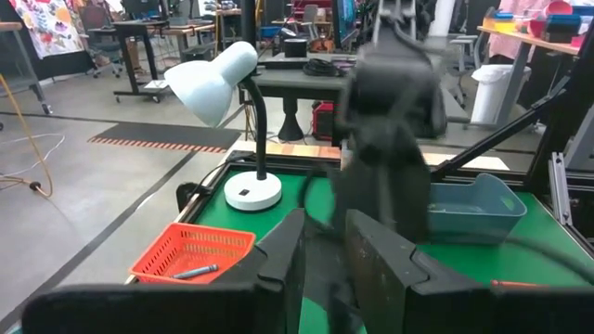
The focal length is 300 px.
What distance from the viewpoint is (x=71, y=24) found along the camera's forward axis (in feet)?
14.54

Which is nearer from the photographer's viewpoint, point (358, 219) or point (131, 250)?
point (358, 219)

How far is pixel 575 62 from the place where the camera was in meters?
0.55

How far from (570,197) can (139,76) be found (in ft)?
16.73

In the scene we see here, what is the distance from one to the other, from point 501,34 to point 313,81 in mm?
2263

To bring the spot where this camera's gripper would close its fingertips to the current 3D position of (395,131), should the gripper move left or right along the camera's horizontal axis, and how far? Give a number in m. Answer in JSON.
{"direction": "right", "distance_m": 0.048}

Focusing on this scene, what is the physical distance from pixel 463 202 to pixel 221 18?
461.0 centimetres

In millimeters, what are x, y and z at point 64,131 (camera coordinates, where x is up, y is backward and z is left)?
(409, -3161, 2500)

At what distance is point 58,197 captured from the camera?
213.3cm

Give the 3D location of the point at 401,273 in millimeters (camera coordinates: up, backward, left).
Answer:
(-22, -62, -21)

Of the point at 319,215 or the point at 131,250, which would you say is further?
the point at 131,250

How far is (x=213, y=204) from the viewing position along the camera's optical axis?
64.1 cm

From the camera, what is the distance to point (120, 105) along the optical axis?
12.722 feet

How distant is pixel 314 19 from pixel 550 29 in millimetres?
3951

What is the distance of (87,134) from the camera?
3.07 metres

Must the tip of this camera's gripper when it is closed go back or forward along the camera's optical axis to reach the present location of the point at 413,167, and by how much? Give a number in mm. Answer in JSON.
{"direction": "forward", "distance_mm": 70}

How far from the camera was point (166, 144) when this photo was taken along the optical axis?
286.5cm

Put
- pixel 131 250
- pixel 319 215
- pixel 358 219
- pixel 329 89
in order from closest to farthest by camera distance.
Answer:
pixel 358 219 < pixel 319 215 < pixel 329 89 < pixel 131 250

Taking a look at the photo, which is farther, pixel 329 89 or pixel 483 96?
pixel 483 96

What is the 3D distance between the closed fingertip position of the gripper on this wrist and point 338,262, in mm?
117

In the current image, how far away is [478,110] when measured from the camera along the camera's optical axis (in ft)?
10.48

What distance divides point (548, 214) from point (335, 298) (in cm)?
63.1

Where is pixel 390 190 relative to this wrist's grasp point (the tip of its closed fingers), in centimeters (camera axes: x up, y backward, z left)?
(0.7, -7.0, -4.4)

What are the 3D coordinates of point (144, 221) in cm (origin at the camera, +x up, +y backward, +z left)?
(-32.5, -188.6, 98.0)

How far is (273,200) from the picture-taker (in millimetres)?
628

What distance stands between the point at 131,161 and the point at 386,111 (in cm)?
278.5

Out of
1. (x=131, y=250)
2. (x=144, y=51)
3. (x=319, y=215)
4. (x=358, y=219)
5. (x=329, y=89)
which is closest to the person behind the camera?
(x=358, y=219)
